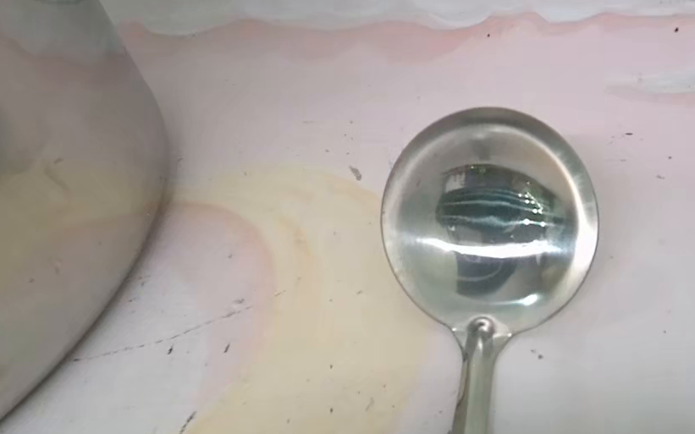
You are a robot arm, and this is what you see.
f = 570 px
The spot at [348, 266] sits 9 inches from the camera.
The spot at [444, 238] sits 7 inches from the camera.
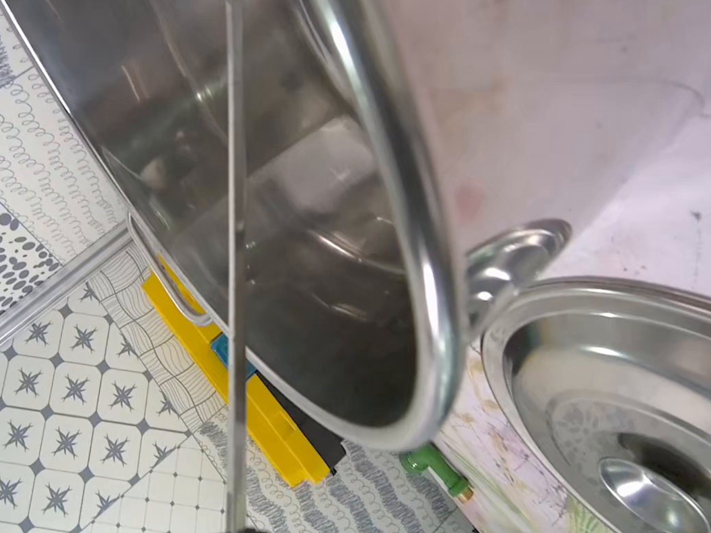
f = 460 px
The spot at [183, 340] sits 24 inches from the camera.
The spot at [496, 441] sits 20 inches from the camera.
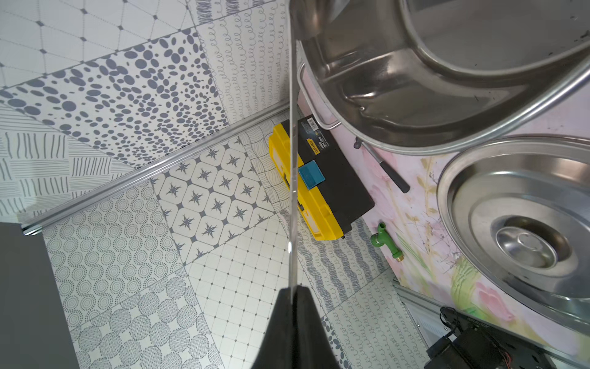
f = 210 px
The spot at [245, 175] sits 30 inches from the camera.
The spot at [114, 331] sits 24 inches from the camera.
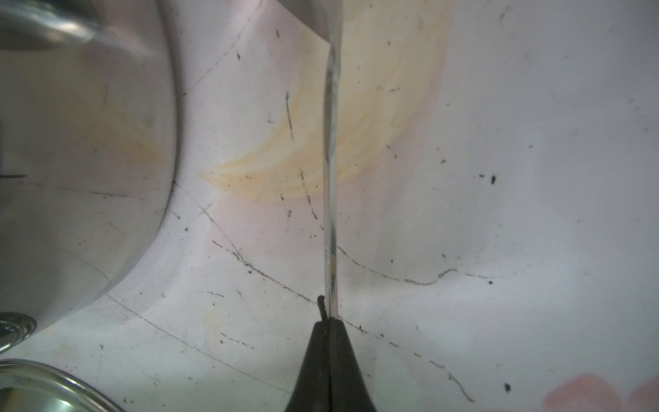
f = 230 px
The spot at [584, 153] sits 3 inches from the camera.
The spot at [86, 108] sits 3 inches from the camera.
